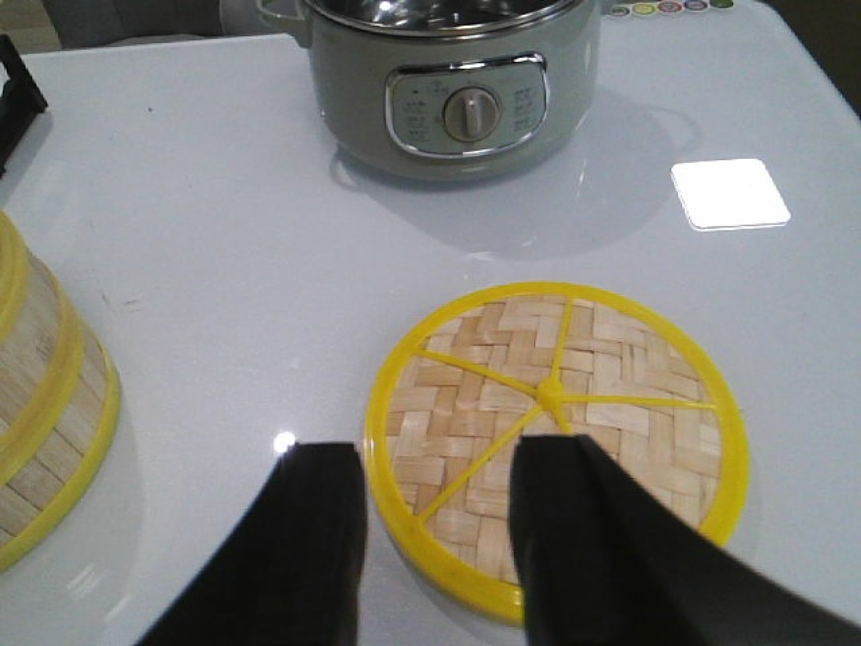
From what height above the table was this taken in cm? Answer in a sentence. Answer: It's 36.5 cm up.
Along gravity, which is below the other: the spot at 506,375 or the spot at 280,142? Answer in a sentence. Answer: The spot at 280,142 is lower.
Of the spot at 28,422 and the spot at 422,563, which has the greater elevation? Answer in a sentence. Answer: It's the spot at 28,422.
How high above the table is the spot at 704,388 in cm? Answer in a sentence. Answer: It's 2.3 cm up.
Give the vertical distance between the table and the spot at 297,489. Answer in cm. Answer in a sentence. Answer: Its height is 27.6 cm.
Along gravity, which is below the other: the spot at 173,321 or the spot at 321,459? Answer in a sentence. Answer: It's the spot at 173,321.
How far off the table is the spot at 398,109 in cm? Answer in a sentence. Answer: Its height is 9.0 cm.
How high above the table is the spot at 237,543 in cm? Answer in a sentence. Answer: It's 28.3 cm up.
